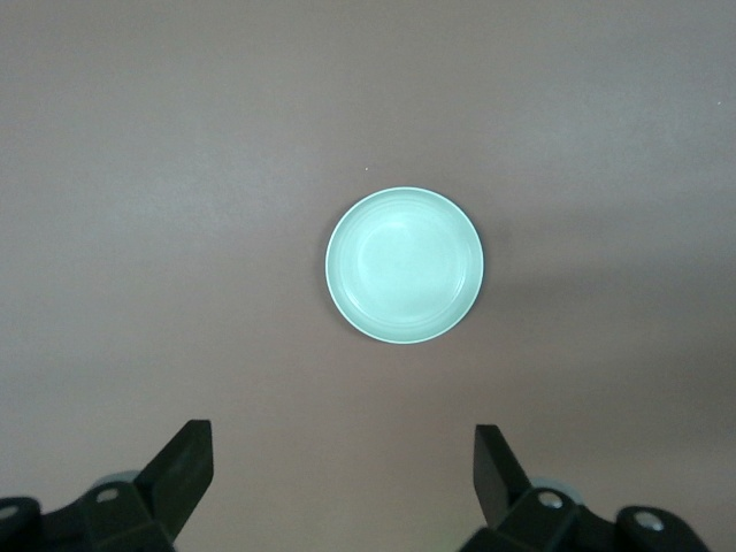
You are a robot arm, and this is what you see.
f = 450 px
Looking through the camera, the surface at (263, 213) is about 21.0 in away.
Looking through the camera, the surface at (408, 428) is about 22.3 in away.
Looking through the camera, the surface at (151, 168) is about 20.8 in away.
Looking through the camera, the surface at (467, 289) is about 20.7 in away.
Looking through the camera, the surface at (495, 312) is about 21.2 in away.
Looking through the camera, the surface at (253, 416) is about 22.6 in away.
